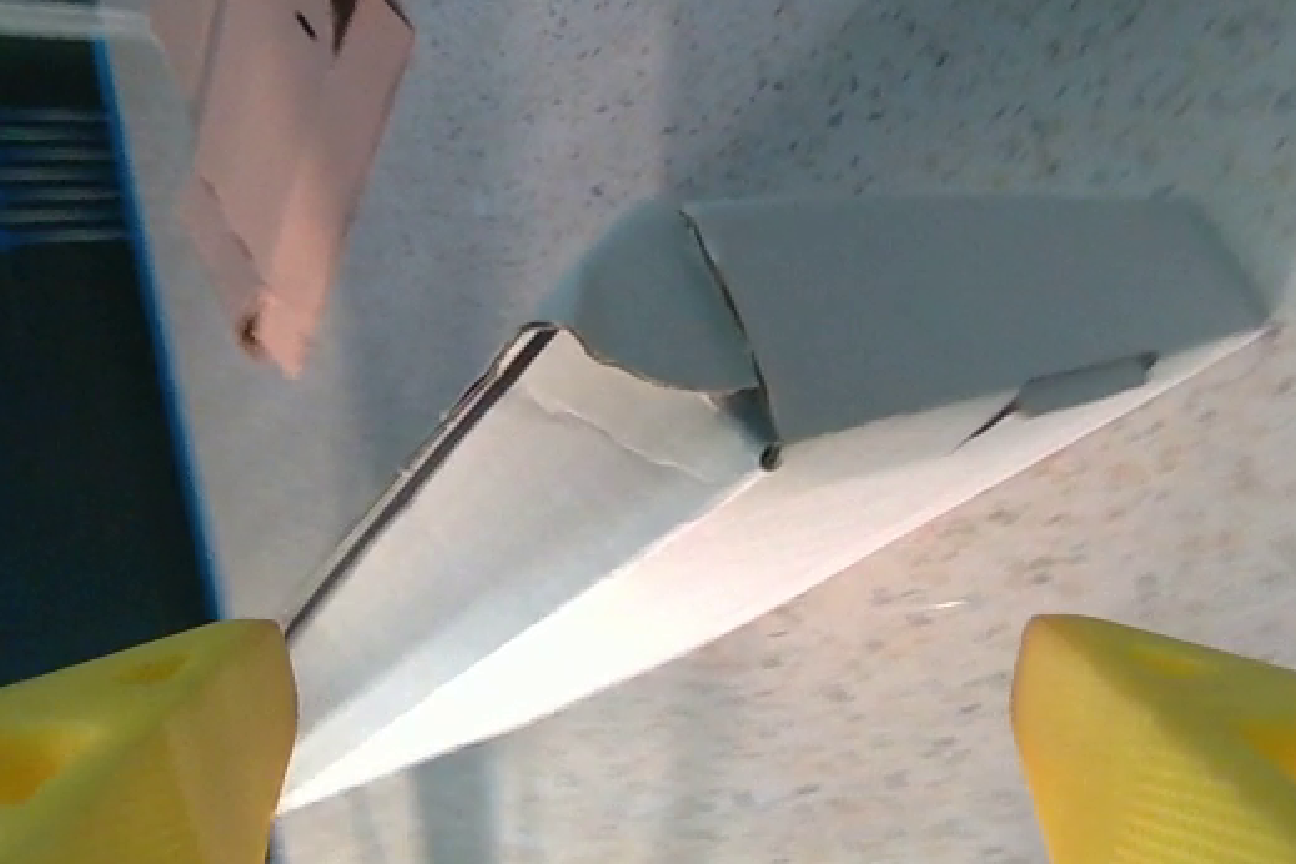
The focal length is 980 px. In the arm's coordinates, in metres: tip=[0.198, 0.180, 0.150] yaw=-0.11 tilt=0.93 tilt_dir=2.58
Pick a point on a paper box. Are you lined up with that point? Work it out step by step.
Paper box: at (288, 51)
Spot straight below the gripper: (1227, 438)
Gap right in the image ≈ -0.402 m
Gap up in the image ≈ 0.120 m
Image right, in the arm's axes = (cos(yaw), sin(yaw)) = (cos(-0.11), sin(-0.11)) = (0.994, -0.110)
Image up, in the arm's axes = (-sin(yaw), cos(yaw)) = (0.110, 0.994)
Move = gap right * image right + gap up * image up = -0.402 * (0.994, -0.110) + 0.120 * (0.110, 0.994) = (-0.386, 0.164) m
Goal = tip + move = (0.198, 0.180) + (-0.386, 0.164) = (-0.188, 0.344) m
Length of the move = sqrt((-0.386)^2 + 0.164^2) = 0.419 m
Lined up (within 0.02 m)? 0.419 >= 0.02, so no
